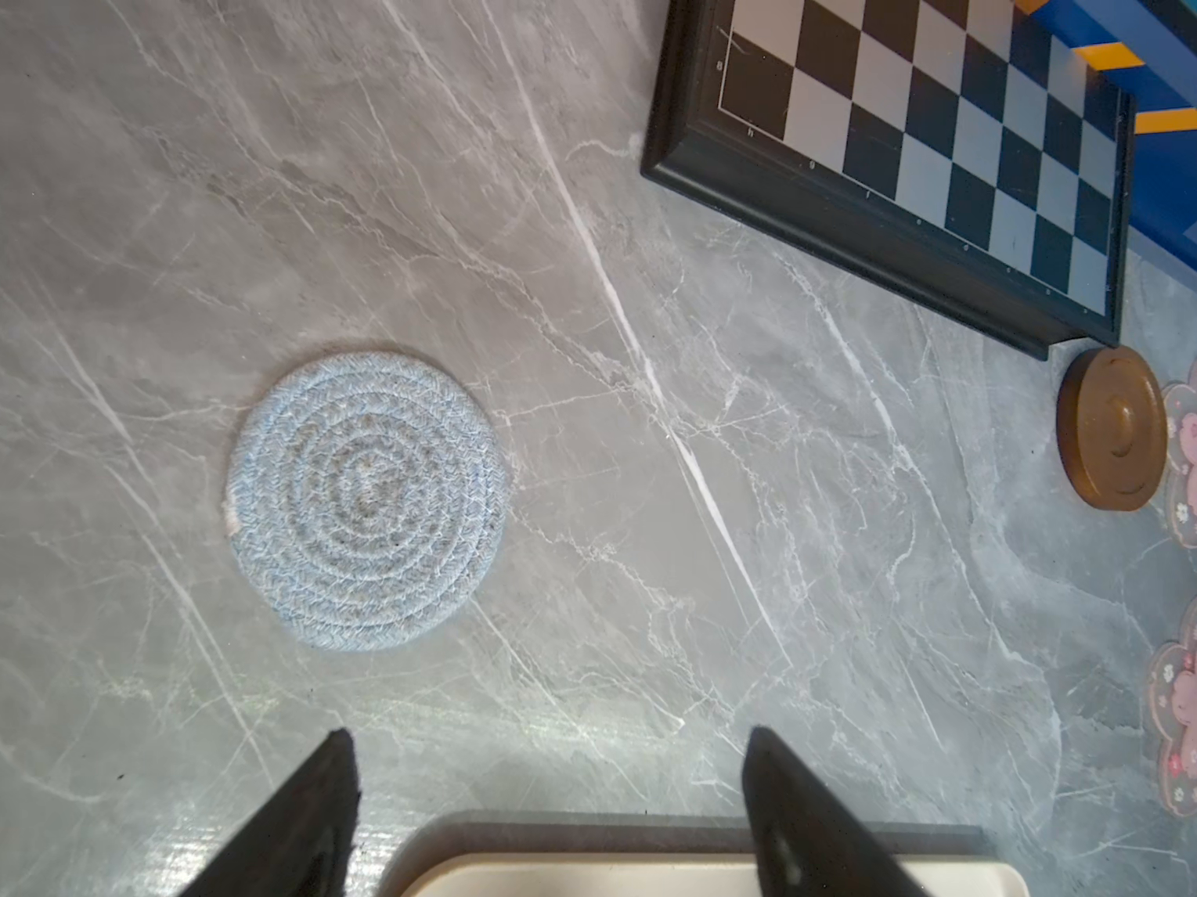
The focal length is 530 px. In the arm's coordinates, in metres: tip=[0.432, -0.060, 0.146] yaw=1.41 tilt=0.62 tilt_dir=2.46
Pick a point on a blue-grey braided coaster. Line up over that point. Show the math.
Blue-grey braided coaster: at (364, 477)
Spot straight below the gripper: (440, 617)
Error right in the image ≈ -0.030 m
Error up in the image ≈ 0.053 m
Image right, in the arm's axes = (cos(yaw), sin(yaw)) = (cos(1.41), sin(1.41)) = (0.160, 0.987)
Image up, in the arm's axes = (-sin(yaw), cos(yaw)) = (-0.987, 0.160)
Move = error right × image right + error up × image up = -0.030 × (0.160, 0.987) + 0.053 × (-0.987, 0.160) = (-0.057, -0.021) m
Target = tip + move = (0.432, -0.060) + (-0.057, -0.021) = (0.375, -0.081) m
Length of the move = √((-0.057)² + (-0.021)²) = 0.061 m
Already lined up (within 0.02 m)? 0.061 ≥ 0.02, so no
